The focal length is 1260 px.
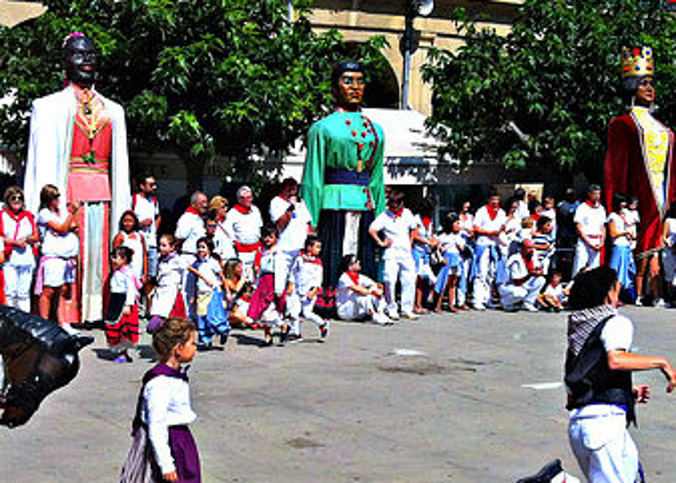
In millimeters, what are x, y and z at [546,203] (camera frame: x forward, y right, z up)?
(18330, 3010, 547)

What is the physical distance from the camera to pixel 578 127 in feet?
68.9

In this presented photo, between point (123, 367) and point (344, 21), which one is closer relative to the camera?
point (123, 367)

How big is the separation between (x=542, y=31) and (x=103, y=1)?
27.4 ft

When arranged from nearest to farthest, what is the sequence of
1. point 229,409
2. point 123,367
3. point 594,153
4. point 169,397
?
point 169,397
point 229,409
point 123,367
point 594,153

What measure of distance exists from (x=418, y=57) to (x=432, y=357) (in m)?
14.6

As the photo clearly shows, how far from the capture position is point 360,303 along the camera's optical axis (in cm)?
1524

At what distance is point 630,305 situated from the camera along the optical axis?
18.0m

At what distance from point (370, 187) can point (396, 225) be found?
0.69m

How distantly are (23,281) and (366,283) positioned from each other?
393 centimetres

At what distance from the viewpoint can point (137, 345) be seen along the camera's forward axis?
12.5m

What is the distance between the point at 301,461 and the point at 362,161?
7.44 metres

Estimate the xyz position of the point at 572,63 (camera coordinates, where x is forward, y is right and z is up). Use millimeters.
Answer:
(20968, 3855, 2929)

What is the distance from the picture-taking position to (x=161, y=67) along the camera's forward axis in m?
16.9

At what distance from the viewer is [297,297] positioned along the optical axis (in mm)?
13068

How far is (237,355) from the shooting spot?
12201mm

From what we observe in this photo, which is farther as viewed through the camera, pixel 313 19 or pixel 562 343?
pixel 313 19

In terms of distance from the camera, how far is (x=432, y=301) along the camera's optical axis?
16.7 meters

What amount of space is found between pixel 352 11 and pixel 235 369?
15.0m

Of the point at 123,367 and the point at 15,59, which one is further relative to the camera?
the point at 15,59

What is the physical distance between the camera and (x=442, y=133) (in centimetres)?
2126

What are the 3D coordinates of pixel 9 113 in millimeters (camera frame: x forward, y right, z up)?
(17396, -4534, 1768)

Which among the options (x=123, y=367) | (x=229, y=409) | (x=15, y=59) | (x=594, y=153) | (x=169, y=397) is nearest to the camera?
(x=169, y=397)
